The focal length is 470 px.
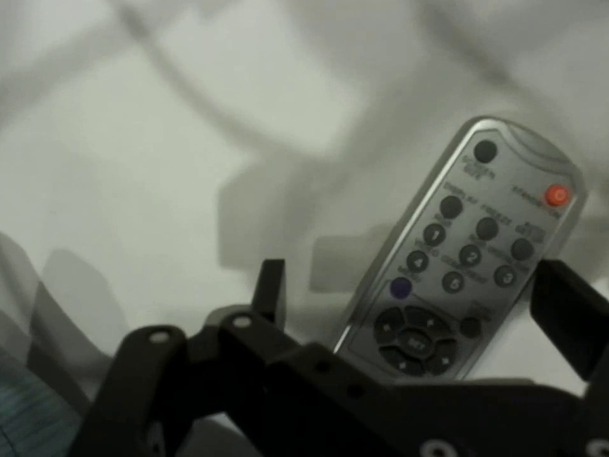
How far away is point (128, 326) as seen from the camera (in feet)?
0.613

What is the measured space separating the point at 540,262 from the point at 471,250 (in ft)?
0.076

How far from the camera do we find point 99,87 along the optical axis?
170 mm

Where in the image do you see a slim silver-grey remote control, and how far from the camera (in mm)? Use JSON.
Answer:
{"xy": [462, 254], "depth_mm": 152}

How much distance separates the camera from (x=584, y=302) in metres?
0.126

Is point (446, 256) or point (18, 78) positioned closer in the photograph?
point (446, 256)

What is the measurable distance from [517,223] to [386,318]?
0.176ft

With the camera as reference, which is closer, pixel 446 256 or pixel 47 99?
pixel 446 256

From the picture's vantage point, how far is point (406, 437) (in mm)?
71

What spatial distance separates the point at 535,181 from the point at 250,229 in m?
0.099

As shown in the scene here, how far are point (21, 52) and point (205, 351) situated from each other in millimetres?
136

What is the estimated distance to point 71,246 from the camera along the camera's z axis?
0.602 ft

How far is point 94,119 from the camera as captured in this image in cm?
17.2

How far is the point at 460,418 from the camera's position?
85 mm

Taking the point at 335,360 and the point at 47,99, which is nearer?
the point at 335,360

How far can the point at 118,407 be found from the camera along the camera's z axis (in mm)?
88

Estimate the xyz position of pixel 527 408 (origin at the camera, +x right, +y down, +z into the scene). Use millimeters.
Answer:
(43, 34, 88)

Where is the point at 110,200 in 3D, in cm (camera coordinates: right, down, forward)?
(-7.3, -1.1, 17.7)
